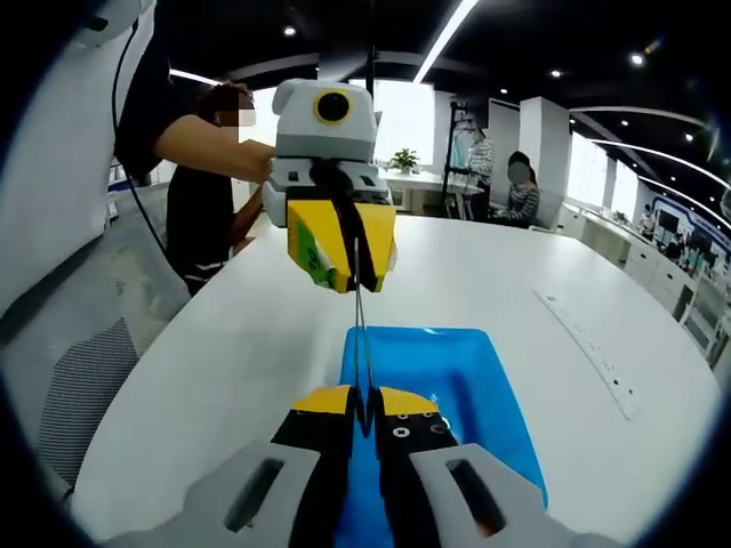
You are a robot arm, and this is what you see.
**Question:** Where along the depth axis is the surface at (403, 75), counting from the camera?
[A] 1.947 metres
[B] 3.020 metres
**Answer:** [B]

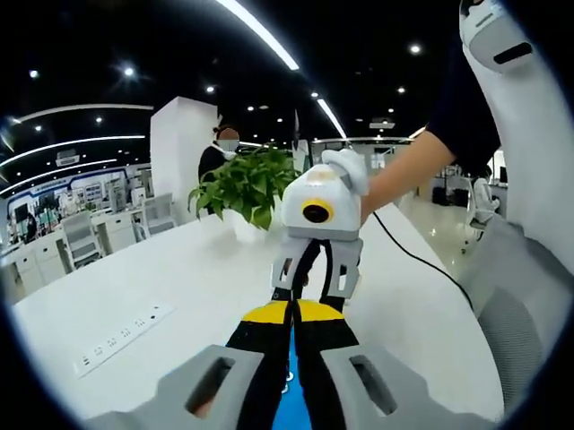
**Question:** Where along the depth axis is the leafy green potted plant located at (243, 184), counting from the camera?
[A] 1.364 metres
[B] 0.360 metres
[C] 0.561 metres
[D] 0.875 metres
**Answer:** [C]

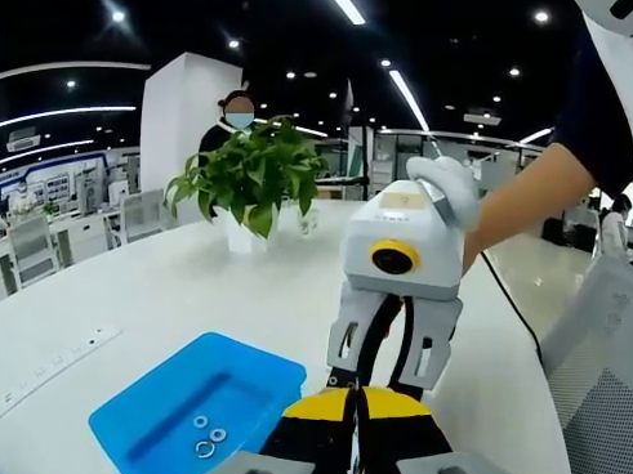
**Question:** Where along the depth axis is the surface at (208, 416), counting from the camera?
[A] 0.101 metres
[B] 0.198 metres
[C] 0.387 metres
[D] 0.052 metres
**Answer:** [B]

